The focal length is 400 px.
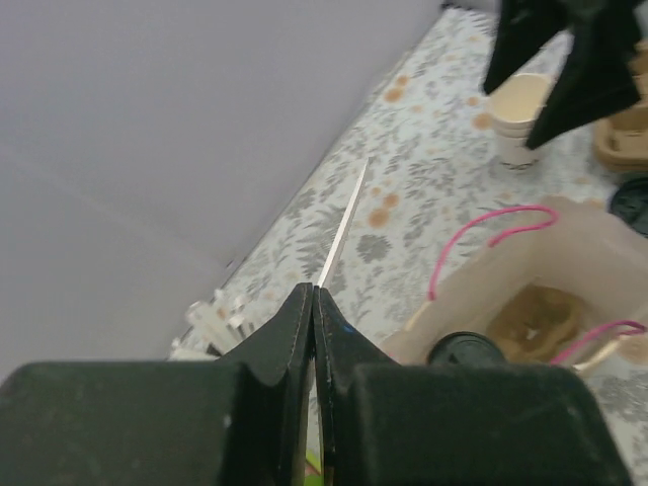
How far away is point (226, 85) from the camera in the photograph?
623mm

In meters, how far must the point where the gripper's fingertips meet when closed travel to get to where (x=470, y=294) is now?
0.33

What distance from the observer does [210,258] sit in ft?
2.53

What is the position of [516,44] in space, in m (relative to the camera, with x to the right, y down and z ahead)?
(0.181, -0.183, 0.354)

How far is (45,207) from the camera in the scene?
1.709ft

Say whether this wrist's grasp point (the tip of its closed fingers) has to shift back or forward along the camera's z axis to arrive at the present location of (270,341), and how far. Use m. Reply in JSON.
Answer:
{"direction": "back", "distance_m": 0.059}

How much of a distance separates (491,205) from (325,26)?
42.6cm

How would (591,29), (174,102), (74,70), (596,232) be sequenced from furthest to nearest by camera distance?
(174,102) → (74,70) → (596,232) → (591,29)

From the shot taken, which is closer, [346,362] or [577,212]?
[346,362]

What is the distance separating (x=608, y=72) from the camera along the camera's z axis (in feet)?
0.89

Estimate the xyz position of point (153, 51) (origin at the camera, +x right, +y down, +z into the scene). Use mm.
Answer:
(-217, -261, 526)

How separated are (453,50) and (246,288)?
0.65 metres

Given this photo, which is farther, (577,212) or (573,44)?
(577,212)

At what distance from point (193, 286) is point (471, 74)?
0.69 meters

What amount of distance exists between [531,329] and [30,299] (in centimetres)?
70.4

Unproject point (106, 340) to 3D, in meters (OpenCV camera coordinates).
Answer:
(-0.367, 0.165, 0.692)

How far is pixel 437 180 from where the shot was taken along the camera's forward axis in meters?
0.71

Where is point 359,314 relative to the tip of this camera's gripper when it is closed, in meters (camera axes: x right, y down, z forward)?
(0.075, 0.095, 0.516)

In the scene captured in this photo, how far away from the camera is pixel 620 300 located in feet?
1.30

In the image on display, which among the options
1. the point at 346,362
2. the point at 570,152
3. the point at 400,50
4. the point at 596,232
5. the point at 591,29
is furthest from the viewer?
the point at 400,50

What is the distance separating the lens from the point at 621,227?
328mm

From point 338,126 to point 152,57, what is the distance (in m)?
0.42

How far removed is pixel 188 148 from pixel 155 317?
1.076 feet

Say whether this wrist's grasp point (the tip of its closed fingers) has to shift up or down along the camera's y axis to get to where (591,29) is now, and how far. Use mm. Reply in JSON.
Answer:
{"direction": "up", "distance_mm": 153}

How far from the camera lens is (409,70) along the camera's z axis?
0.85 metres

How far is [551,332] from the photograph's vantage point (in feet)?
1.69

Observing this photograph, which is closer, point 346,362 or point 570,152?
point 346,362
